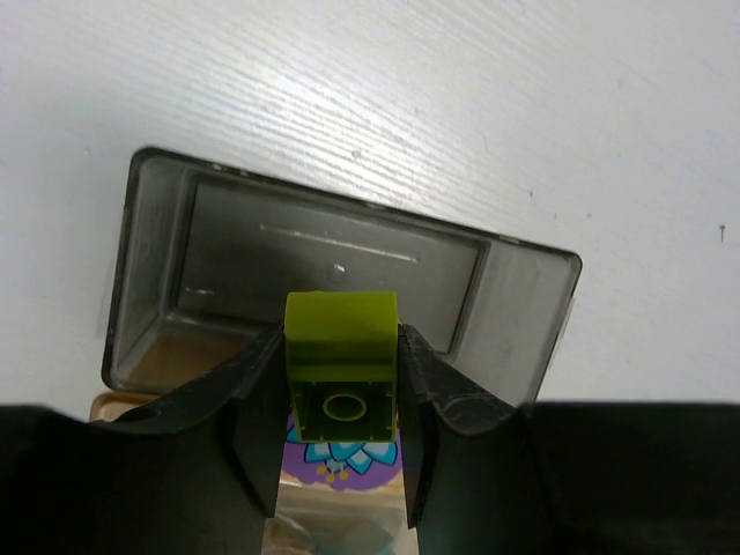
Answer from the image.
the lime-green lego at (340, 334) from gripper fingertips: 1.0 in
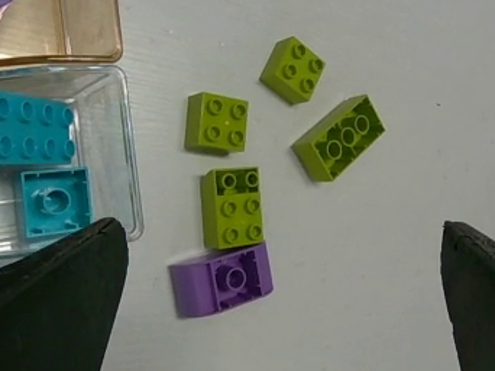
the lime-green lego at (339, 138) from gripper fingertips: 9.8 in
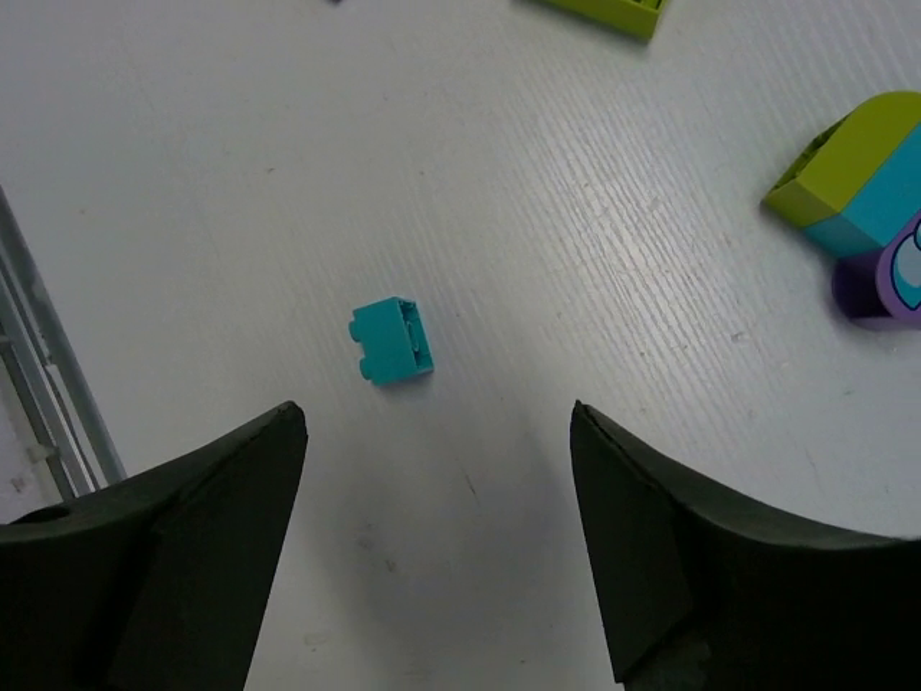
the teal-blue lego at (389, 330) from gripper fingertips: 3.1 in
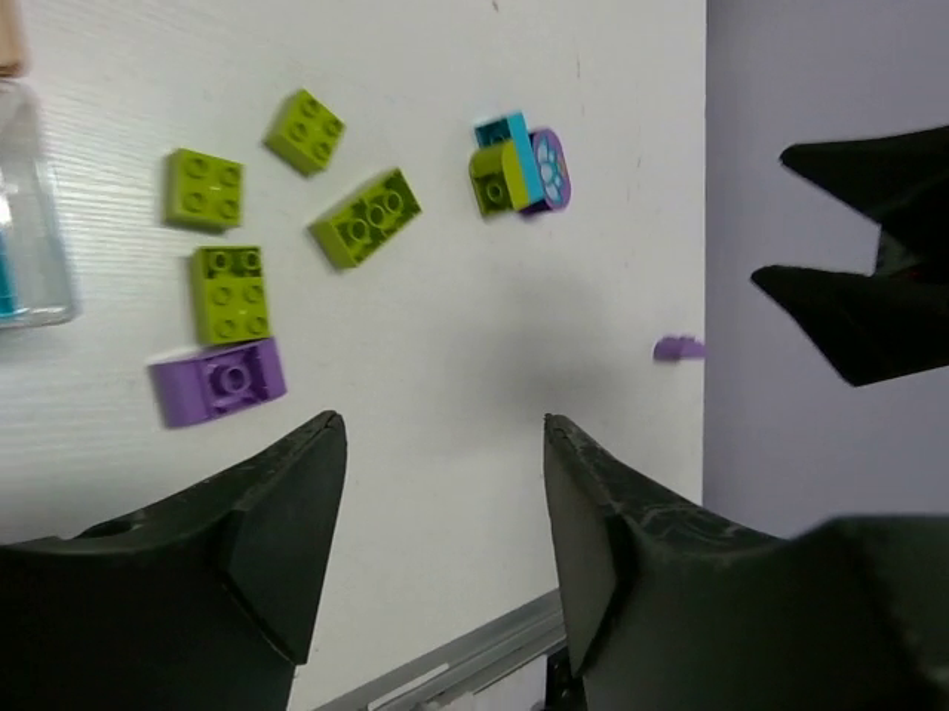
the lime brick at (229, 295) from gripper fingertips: 7.2 in
